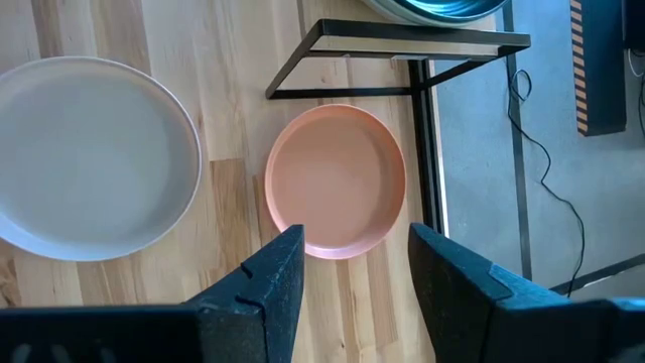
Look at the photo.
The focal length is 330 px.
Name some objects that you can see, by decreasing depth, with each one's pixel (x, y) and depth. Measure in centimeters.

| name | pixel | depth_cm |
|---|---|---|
| black cable | [513, 92] | 176.0 |
| pink plate | [338, 171] | 41.6 |
| white plate | [99, 160] | 31.4 |
| black metal rack | [507, 43] | 28.0 |

